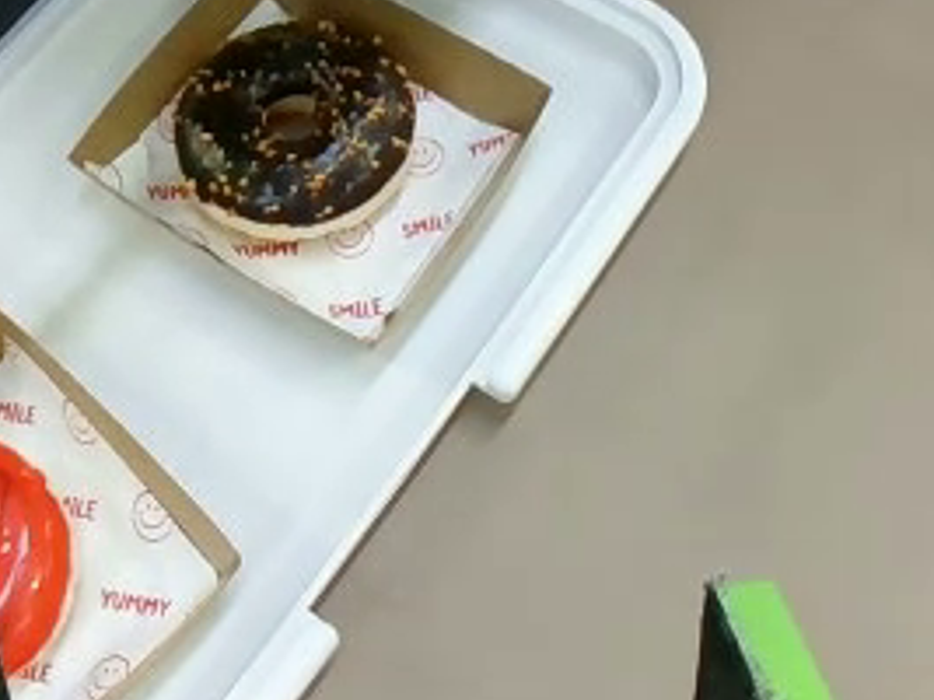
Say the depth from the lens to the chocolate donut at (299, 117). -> 48.6 cm.
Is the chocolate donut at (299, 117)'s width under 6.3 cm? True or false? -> False.
